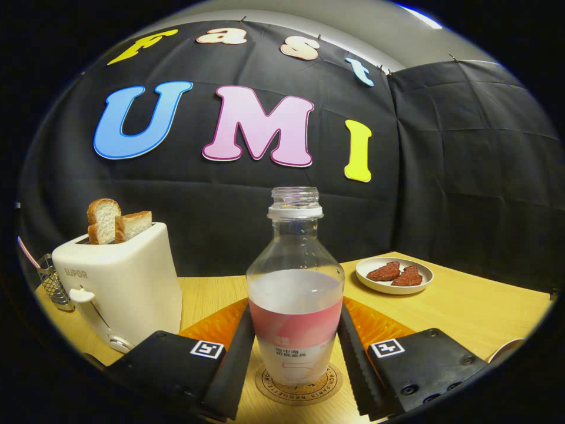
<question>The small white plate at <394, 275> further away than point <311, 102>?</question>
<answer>No.</answer>
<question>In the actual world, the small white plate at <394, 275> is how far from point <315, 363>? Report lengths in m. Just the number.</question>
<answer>0.378</answer>
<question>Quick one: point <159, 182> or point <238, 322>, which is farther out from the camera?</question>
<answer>point <159, 182></answer>
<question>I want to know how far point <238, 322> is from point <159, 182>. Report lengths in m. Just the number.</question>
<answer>0.442</answer>
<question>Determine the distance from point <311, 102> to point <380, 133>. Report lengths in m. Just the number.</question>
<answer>0.420</answer>
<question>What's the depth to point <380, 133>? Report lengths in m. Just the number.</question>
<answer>0.779</answer>
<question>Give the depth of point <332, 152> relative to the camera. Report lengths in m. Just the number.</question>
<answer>0.635</answer>
